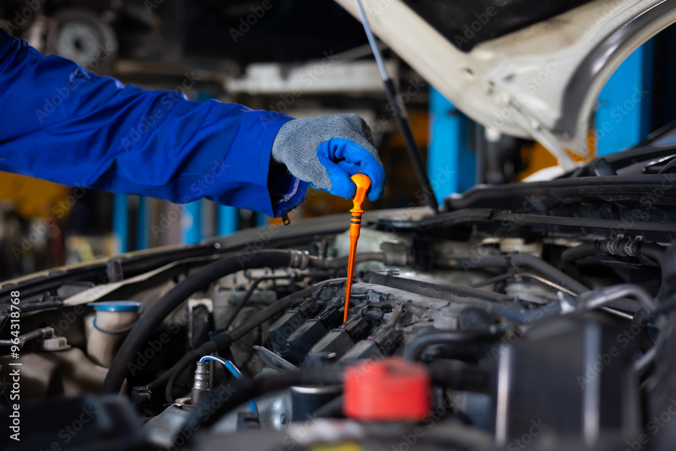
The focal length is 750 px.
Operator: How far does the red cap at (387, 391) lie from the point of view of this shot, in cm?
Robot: 51.9 centimetres
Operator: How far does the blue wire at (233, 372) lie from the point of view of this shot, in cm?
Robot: 75.7 centimetres
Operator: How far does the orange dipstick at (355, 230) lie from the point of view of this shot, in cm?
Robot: 83.2 centimetres
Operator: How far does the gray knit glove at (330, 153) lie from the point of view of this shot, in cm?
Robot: 86.4 centimetres
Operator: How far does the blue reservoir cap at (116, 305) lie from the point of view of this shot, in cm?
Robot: 87.8 centimetres
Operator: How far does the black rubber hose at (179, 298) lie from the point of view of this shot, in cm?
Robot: 89.9 centimetres
